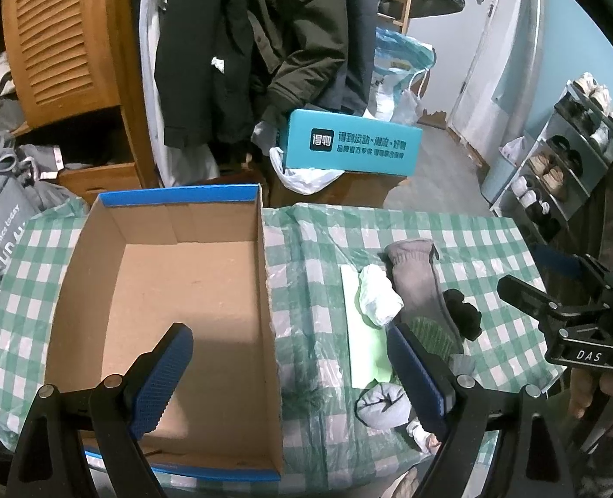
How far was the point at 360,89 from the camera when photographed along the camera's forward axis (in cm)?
51.9

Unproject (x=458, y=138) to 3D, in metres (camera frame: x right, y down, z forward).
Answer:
(1.134, -0.808, 1.616)

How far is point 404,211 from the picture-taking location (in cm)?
46.8

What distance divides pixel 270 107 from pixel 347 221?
0.315 meters

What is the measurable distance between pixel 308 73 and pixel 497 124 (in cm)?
157.7

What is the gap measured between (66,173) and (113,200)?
677mm

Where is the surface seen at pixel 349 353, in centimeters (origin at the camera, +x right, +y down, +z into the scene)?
(5.5, 13.0, 31.3)

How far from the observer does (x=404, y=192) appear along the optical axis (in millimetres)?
1139

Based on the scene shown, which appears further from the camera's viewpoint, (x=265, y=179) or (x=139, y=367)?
(x=265, y=179)

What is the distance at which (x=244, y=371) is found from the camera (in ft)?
0.942

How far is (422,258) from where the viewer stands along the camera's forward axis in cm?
37.6

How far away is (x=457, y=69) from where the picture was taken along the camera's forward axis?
51.06 inches

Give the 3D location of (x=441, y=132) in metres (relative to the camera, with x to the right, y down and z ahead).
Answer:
(1.022, -0.865, 1.675)

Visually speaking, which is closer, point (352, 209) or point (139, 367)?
point (139, 367)

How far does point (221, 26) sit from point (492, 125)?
173.8 cm

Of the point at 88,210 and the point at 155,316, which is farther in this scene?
the point at 88,210

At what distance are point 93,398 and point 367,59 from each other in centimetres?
63.9

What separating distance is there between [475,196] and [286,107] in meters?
1.264

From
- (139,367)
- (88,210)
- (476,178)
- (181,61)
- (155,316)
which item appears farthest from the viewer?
(476,178)

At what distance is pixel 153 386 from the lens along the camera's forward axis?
67 mm

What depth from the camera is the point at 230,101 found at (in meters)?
0.518

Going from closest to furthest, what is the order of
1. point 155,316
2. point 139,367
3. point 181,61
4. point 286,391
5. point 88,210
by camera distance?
point 139,367 → point 286,391 → point 155,316 → point 181,61 → point 88,210

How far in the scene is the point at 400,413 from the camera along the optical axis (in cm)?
24.2
